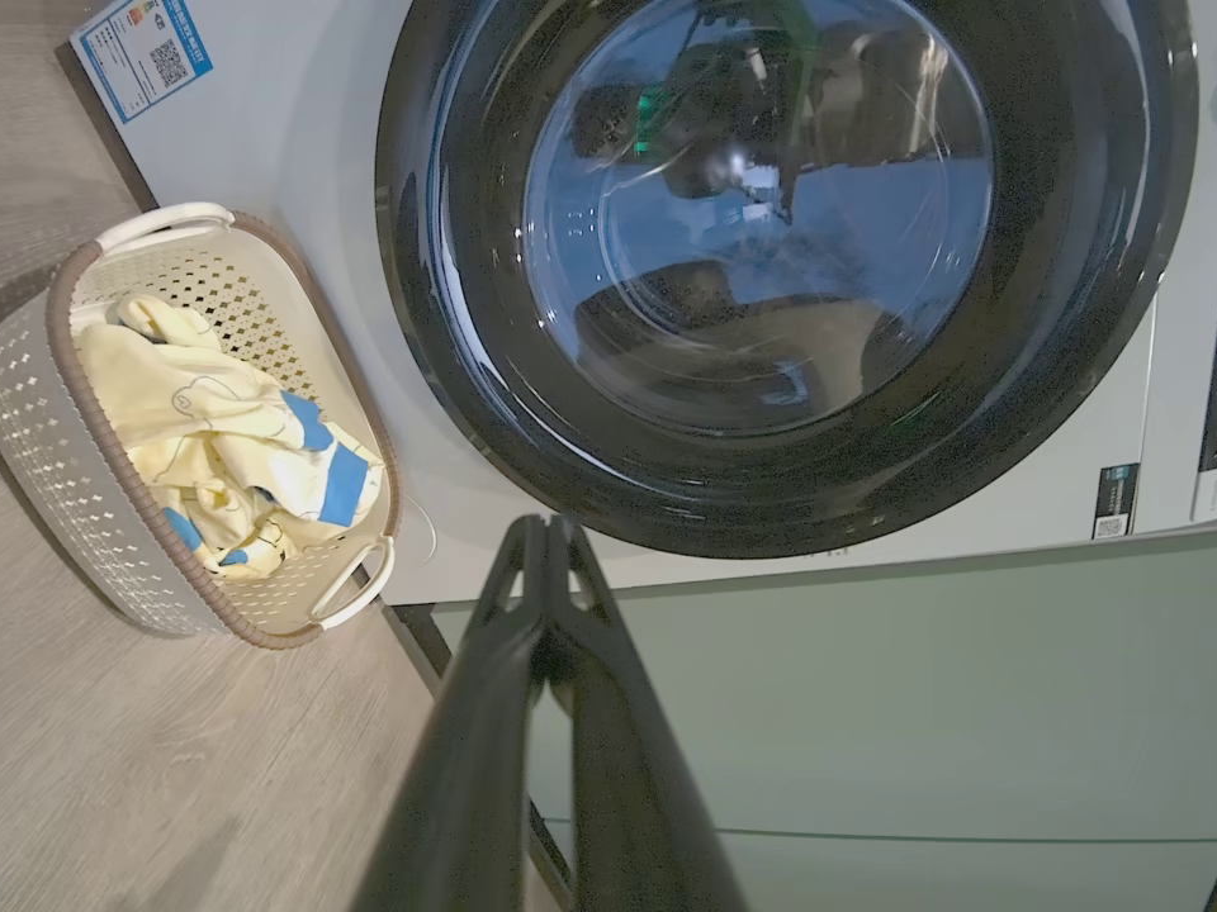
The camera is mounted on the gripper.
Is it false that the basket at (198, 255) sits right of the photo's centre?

yes

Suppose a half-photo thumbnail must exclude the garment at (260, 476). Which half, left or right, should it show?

right

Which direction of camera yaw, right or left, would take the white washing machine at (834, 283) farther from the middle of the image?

left

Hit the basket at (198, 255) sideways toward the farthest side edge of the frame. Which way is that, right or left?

right

